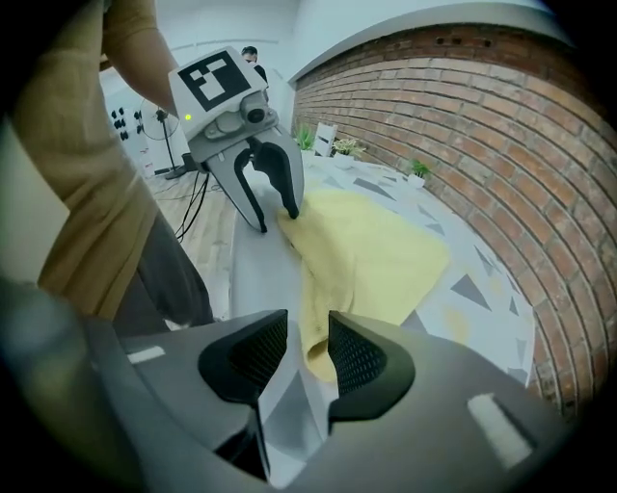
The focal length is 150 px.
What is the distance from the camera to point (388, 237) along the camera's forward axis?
0.678 ft

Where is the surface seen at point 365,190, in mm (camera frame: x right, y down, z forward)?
(132, -120, 323)

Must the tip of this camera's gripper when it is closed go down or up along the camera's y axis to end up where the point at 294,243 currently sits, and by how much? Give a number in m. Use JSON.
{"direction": "up", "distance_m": 0.050}

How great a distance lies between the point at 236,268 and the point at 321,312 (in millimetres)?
94

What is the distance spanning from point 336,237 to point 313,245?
1.27 inches

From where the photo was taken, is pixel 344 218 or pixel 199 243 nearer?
pixel 344 218

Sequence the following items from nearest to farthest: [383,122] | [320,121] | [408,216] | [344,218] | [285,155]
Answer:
[285,155]
[344,218]
[408,216]
[383,122]
[320,121]

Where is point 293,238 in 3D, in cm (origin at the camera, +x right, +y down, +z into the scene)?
(-2.0, -0.3, 17.1)

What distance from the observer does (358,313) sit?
122 millimetres

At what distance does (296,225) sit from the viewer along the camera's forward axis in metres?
0.185

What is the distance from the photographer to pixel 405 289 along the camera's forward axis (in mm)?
143

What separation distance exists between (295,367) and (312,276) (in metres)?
0.080

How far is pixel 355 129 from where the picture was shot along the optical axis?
744 mm

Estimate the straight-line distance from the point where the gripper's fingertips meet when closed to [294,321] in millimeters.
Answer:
14

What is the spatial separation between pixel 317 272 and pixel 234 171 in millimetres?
135

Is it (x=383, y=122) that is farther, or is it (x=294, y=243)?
(x=383, y=122)

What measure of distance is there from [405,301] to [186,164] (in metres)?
3.023

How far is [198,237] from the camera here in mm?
1027

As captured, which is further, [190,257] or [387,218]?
[190,257]

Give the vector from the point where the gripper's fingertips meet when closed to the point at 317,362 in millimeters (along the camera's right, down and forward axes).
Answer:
(12, 36, -19)

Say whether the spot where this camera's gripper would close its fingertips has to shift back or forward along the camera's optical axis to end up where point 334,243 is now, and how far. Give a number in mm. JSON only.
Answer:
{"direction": "forward", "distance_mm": 57}

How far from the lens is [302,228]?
180mm

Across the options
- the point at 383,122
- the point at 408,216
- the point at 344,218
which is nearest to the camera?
the point at 344,218

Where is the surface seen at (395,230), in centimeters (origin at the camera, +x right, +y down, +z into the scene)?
(14.4, -1.7, 22.3)

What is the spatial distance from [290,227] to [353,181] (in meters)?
0.254

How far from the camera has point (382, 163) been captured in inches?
24.52

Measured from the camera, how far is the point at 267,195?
237mm
